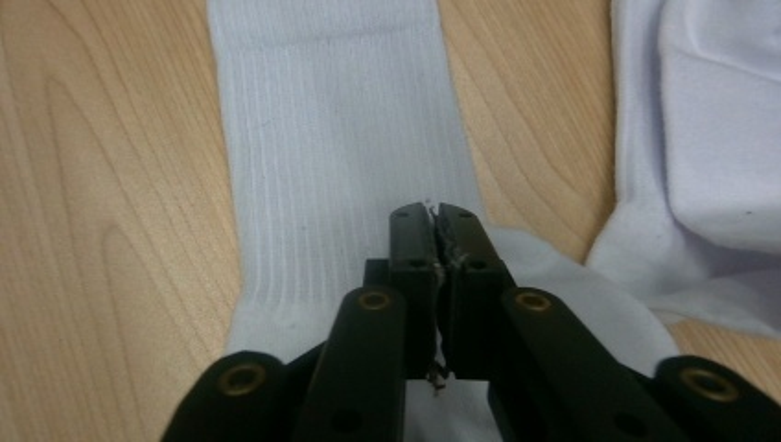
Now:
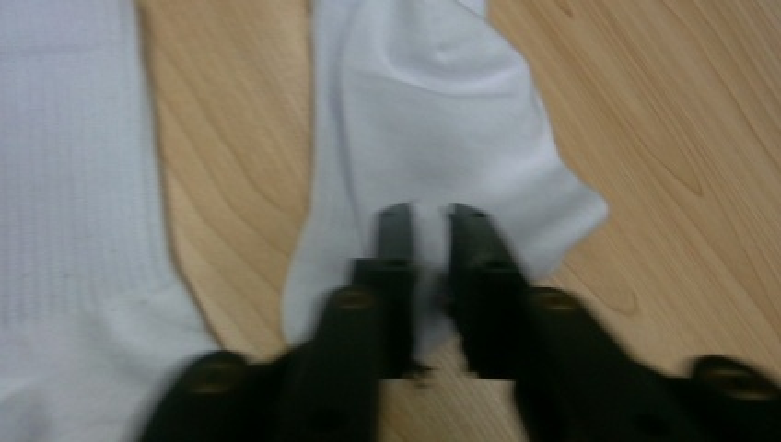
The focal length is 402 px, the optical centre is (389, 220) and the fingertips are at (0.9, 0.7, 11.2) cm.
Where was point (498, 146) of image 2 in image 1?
out of view
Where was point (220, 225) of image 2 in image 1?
[518, 199]
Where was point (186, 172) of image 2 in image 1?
[488, 143]
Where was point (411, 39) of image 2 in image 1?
[739, 21]
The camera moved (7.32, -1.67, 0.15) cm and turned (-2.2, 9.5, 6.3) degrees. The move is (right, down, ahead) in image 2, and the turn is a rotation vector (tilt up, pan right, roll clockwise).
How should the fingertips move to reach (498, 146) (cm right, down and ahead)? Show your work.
In image 1: out of view, so can't triangulate
Depth by eye ≈ 14.6 cm
Right of the camera = (x − centre x) × depth ÷ focal length = (498 − 389) × 14.6 ÷ 402 = 4.0 cm
Down from the camera = (y − centre y) × depth ÷ focal length = (146 − 220) × 14.6 ÷ 402 = -2.7 cm
From the fingertips = (right, down, depth) − fingertips = (4.0, -2.7, 14.6) − (0.9, 0.7, 11.2) = (3.1, -3.4, 3.4) cm
Is that point where the fingertips would close? no
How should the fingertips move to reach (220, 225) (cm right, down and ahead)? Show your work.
In image 1: (518, 199)
Lens distortion: small
Without the rotation = (518, 199) rotated by (2.2, -9.5, -6.3) degrees = (444, 175)
Parallax in x = 444 − 220 = 224 px
Pixels from centre = 444 − 389 = 55 px
Depth = (focal length × move right − pixels from centre × move ahead) ÷ parallax = (402 × 7.32 − 55 × 0.15) ÷ 224 = (2942.64 − 8.25) ÷ 224 = 2934.39 ÷ 224 = 13.1 cm
Right of the camera = (x − centre x) × depth ÷ focal length = (220 − 389) × 13.1 ÷ 402 = -5.5 cm
Down from the camera = (y − centre y) × depth ÷ focal length = (225 − 220) × 13.1 ÷ 402 = 0.2 cm
From the fingertips = (right, down, depth) − fingertips = (-5.5, 0.2, 13.1) − (0.9, 0.7, 11.2) = (-6.4, -0.5, 1.9) cm
Is that point where the fingertips would close? no
